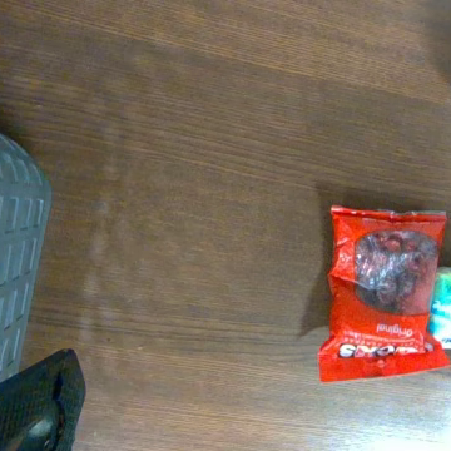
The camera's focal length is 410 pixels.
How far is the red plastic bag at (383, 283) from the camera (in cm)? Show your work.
Physical size ≈ 14.8 cm
Opposite edges: (383, 212), (383, 375)
Size in the image = 375 − 212 = 163 px
Depth = focal length × physical size / size in the image = 410 × 14.8 / 163 = 37.2 cm
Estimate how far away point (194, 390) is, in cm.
38.8
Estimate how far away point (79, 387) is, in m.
0.096
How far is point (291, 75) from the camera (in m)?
0.386
